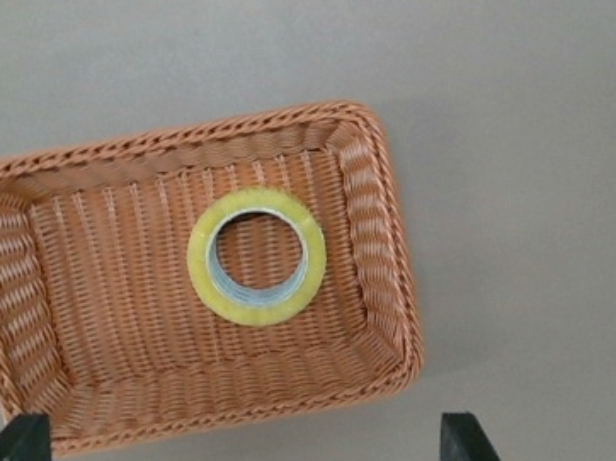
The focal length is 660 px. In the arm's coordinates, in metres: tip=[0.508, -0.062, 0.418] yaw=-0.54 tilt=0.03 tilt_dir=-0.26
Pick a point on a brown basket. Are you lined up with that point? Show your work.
Brown basket: at (101, 334)
Where the gripper would land: (266, 211)
Offset right in the picture ≈ -0.147 m
Offset up in the picture ≈ -0.105 m
Picture right, in the arm's axes = (cos(yaw), sin(yaw)) = (cos(-0.54), sin(-0.54)) = (0.858, -0.514)
Picture up, in the arm's axes = (-sin(yaw), cos(yaw)) = (0.514, 0.858)
Move = offset right * picture right + offset up * picture up = -0.147 * (0.858, -0.514) + (-0.105) * (0.514, 0.858) = (-0.180, -0.015) m
Target = tip + move = (0.508, -0.062) + (-0.180, -0.015) = (0.328, -0.077) m
Length of the move = sqrt((-0.180)^2 + (-0.015)^2) = 0.181 m
Lined up (within 0.02 m)? 0.181 >= 0.02, so no
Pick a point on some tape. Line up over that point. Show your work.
Tape: at (240, 303)
Where the gripper would land: (266, 211)
Offset right in the picture ≈ -0.022 m
Offset up in the picture ≈ -0.067 m
Picture right, in the arm's axes = (cos(yaw), sin(yaw)) = (cos(-0.54), sin(-0.54)) = (0.858, -0.514)
Picture up, in the arm's axes = (-sin(yaw), cos(yaw)) = (0.514, 0.858)
Move = offset right * picture right + offset up * picture up = -0.022 * (0.858, -0.514) + (-0.067) * (0.514, 0.858) = (-0.053, -0.046) m
Target = tip + move = (0.508, -0.062) + (-0.053, -0.046) = (0.455, -0.108) m
Length of the move = sqrt((-0.053)^2 + (-0.046)^2) = 0.070 m
Already lined up (within 0.02 m)? 0.070 >= 0.02, so no
